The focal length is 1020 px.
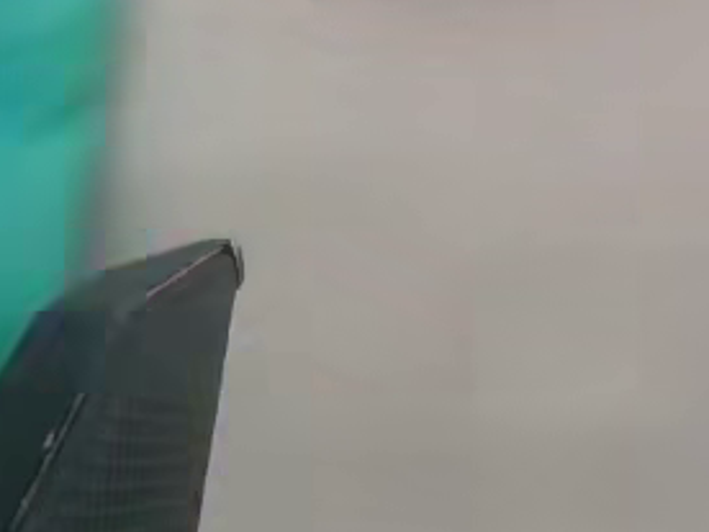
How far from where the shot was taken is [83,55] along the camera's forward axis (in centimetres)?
21.2

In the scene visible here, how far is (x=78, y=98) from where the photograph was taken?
202 mm

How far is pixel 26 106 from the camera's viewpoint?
20.3 cm

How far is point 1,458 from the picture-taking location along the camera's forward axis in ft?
0.21

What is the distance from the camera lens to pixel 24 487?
6.2 centimetres
